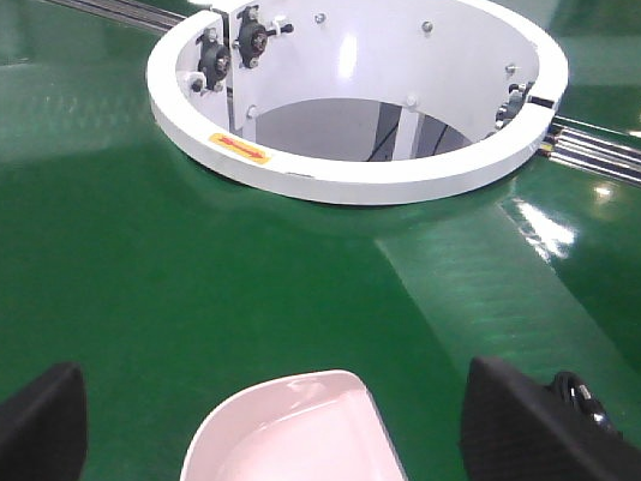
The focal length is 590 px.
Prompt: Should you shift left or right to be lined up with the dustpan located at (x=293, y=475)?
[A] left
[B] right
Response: B

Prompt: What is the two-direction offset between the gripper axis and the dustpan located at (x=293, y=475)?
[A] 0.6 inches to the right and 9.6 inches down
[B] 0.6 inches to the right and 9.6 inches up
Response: A

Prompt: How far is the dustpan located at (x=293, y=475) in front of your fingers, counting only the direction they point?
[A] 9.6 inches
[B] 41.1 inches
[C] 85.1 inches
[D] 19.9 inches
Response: A

